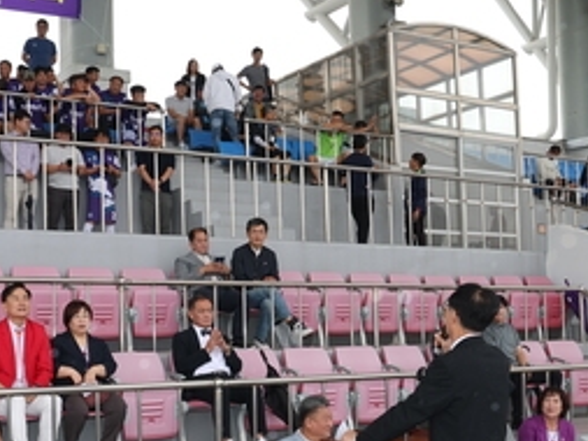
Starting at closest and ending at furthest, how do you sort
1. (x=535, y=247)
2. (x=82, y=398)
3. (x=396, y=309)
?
(x=82, y=398) → (x=396, y=309) → (x=535, y=247)

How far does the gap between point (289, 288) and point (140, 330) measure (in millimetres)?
1639

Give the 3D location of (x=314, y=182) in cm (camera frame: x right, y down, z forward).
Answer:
(25, -48, 1341)

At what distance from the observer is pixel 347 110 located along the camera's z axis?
1630cm

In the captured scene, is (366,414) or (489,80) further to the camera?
(489,80)

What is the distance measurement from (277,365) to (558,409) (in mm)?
1987

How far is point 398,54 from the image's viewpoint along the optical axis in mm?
15591

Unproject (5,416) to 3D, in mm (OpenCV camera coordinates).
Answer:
(-1699, 1156, 5864)

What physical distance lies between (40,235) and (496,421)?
6.04m

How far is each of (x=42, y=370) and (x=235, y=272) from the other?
2848 millimetres

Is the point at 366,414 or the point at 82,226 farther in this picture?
the point at 82,226

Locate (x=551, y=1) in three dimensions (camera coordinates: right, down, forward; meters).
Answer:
(5.55, -4.73, 23.75)

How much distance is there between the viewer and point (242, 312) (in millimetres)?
8303

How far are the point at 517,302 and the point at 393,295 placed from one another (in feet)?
5.56

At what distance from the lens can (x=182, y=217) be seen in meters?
11.6

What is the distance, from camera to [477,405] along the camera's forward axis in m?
3.95

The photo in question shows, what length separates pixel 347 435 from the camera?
15.3ft

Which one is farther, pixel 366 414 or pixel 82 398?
pixel 366 414

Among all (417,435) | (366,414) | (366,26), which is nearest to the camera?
(417,435)

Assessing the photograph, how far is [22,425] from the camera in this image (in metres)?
5.78

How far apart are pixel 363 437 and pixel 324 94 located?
527 inches

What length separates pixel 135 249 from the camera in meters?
9.72

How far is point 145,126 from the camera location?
11996 mm
